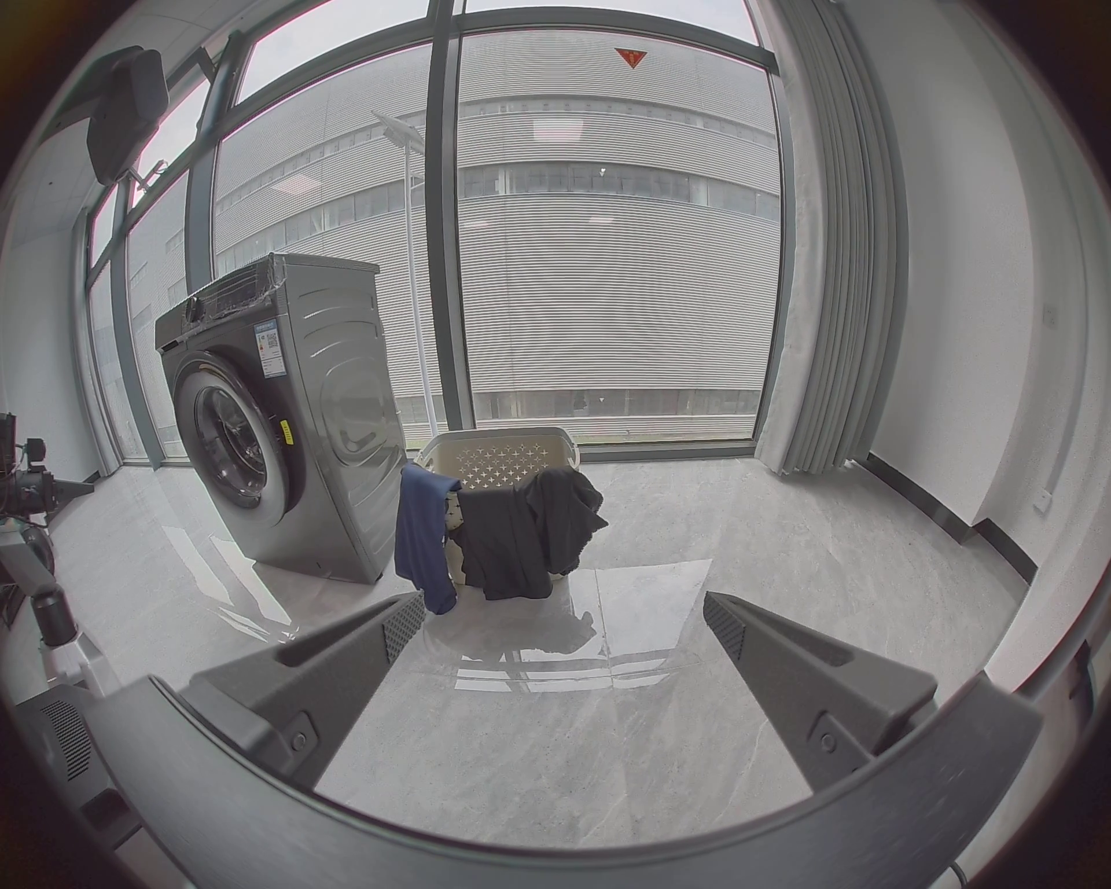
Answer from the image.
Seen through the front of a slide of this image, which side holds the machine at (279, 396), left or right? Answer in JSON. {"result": "left"}
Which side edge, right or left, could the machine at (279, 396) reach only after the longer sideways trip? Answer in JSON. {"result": "right"}
